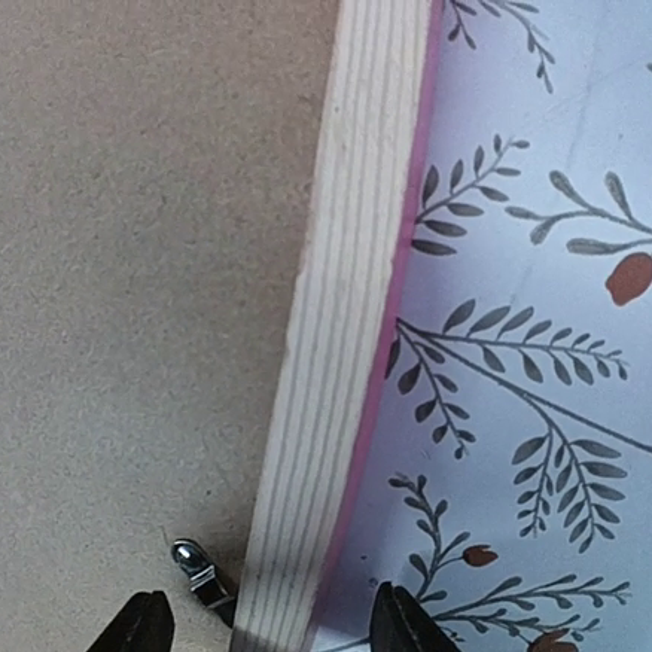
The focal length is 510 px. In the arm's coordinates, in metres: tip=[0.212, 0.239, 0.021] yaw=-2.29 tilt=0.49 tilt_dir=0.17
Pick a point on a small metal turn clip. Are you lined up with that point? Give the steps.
Small metal turn clip: at (210, 584)
Where the gripper would land: (272, 608)
Offset right in the image ≈ -0.017 m
Offset up in the image ≈ 0.000 m
Image right, in the arm's axes = (cos(yaw), sin(yaw)) = (cos(-2.29), sin(-2.29)) = (-0.659, -0.752)
Image up, in the arm's axes = (-sin(yaw), cos(yaw)) = (0.752, -0.659)
Move = offset right × image right + offset up × image up = -0.017 × (-0.659, -0.752) + 0.000 × (0.752, -0.659) = (0.011, 0.013) m
New position = tip + move = (0.212, 0.239) + (0.011, 0.013) = (0.223, 0.252) m
Length of the move = √(0.011² + 0.013²) = 0.017 m
Lined up (within 0.02 m)? 0.017 < 0.02, so yes
